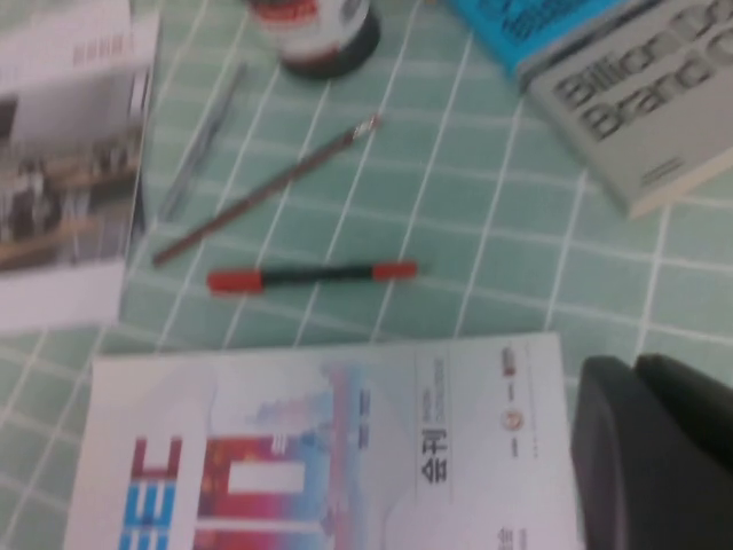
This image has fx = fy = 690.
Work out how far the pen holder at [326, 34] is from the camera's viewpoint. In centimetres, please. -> 49.2 cm
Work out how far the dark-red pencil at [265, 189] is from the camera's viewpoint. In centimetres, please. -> 50.5 cm
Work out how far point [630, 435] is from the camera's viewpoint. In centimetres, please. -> 8.9 cm
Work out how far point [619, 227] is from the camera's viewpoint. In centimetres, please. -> 41.0 cm
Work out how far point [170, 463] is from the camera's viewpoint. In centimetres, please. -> 42.3 cm
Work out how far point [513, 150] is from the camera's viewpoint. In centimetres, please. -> 45.6 cm
